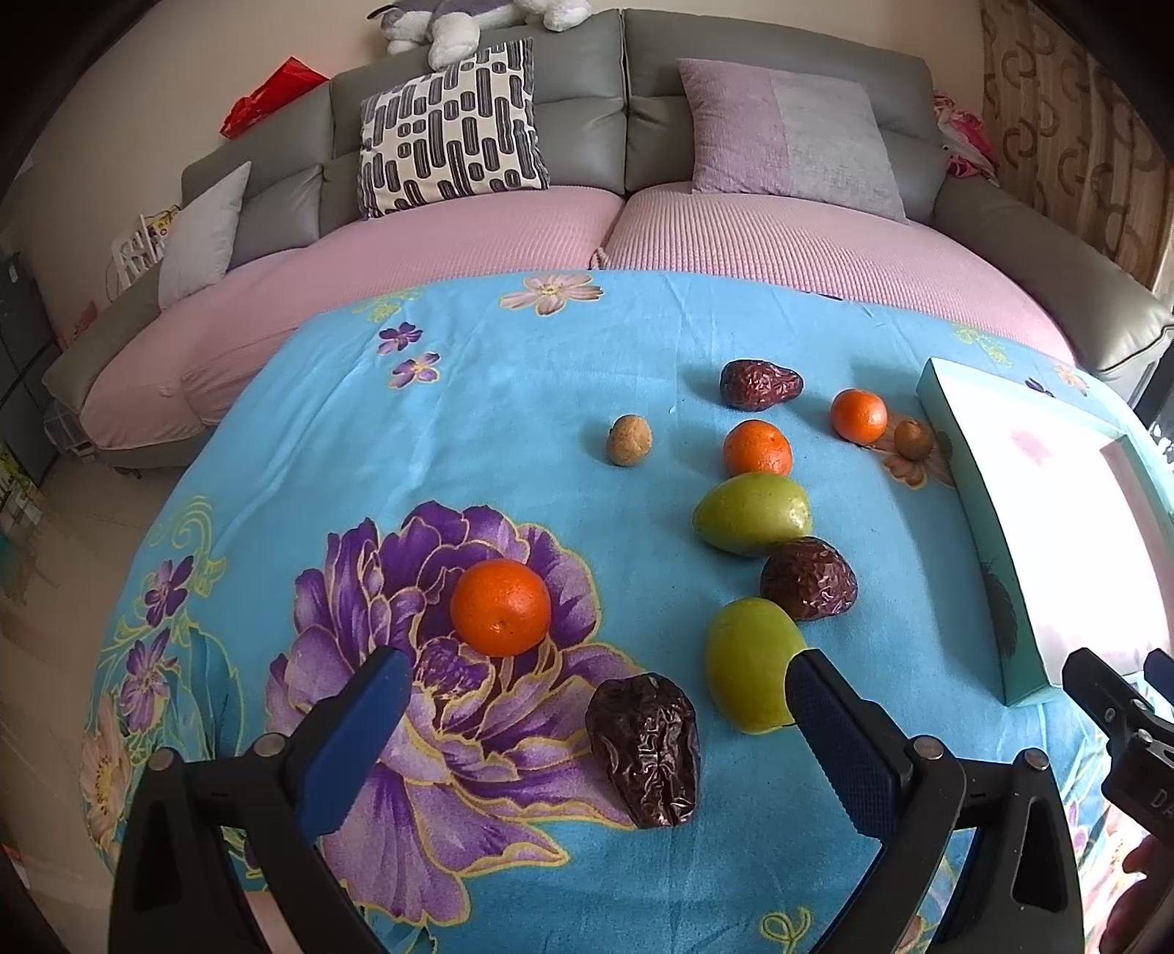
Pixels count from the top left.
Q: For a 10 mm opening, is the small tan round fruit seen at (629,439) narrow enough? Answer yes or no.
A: No
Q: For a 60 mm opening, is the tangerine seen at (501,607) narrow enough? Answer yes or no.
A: Yes
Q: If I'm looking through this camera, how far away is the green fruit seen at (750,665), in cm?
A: Roughly 13.9 cm from the viewpoint.
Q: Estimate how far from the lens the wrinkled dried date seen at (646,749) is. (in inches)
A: About 5.1 in.
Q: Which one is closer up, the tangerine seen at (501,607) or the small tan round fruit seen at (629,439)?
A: It looks like the tangerine is nearer.
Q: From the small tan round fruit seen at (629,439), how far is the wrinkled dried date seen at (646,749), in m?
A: Somewhere around 0.148 m.
